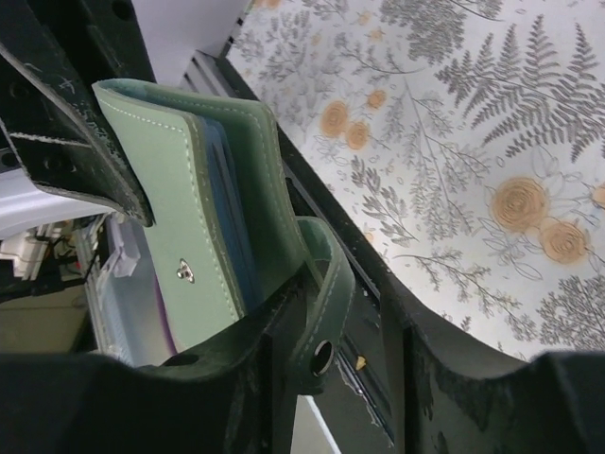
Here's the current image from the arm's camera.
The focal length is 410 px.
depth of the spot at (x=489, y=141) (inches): 11.8
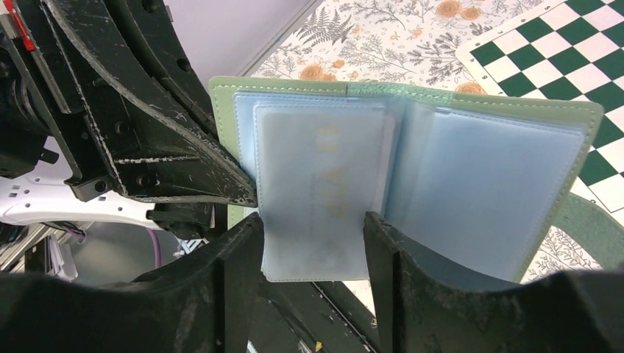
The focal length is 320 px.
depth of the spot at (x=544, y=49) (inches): 18.2
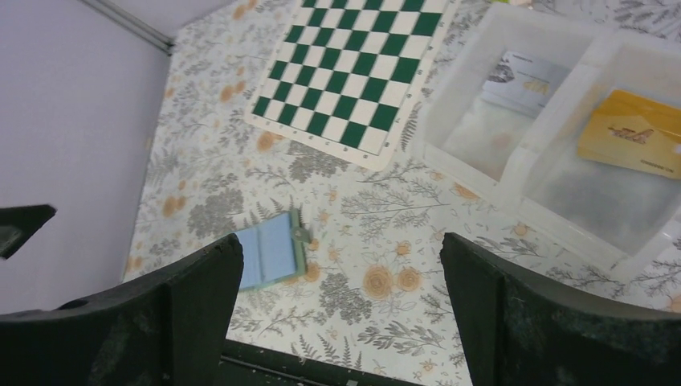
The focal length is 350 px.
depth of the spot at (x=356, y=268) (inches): 18.2
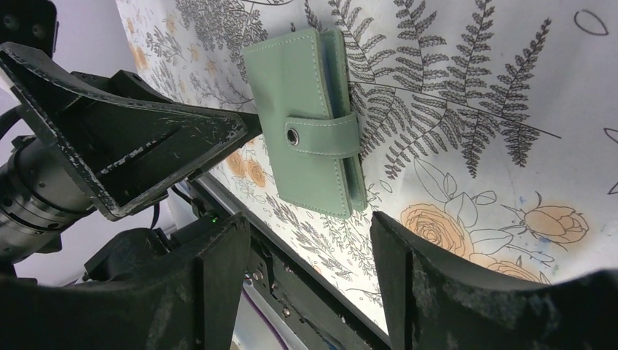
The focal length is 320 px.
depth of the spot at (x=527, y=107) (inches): 4.2
